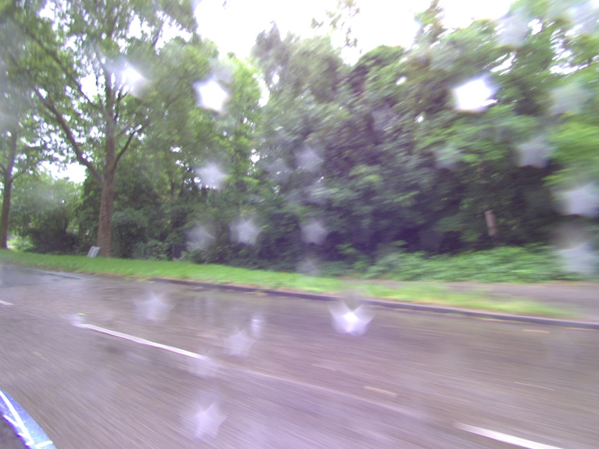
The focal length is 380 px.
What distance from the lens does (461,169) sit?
1446 cm

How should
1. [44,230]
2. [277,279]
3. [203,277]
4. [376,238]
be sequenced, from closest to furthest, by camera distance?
1. [277,279]
2. [203,277]
3. [376,238]
4. [44,230]

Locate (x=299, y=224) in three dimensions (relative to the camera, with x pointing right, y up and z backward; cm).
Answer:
(4, -1, -1577)

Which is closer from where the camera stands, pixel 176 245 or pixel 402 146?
pixel 402 146

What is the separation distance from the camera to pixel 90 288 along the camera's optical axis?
9.60 metres

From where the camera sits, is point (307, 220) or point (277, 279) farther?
point (307, 220)

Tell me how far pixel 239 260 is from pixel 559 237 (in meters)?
14.4

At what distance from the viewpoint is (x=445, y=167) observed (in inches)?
582

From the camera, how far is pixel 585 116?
9.56 metres

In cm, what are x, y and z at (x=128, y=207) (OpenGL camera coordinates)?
(-1387, 138, -3131)

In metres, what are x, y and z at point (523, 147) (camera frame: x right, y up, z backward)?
(8.14, 2.73, -13.44)

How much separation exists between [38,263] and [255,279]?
11847 mm

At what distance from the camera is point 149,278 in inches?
452

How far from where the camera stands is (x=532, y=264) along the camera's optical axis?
10165mm

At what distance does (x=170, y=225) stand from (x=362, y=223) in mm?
23101

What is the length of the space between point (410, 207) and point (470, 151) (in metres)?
3.58

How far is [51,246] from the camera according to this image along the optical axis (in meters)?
37.8

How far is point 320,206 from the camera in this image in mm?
15908

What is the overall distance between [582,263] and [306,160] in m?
9.53

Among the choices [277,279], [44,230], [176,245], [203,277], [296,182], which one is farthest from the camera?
[44,230]

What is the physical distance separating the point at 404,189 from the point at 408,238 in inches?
76.8

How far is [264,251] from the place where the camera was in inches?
736

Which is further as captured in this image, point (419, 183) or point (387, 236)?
point (387, 236)
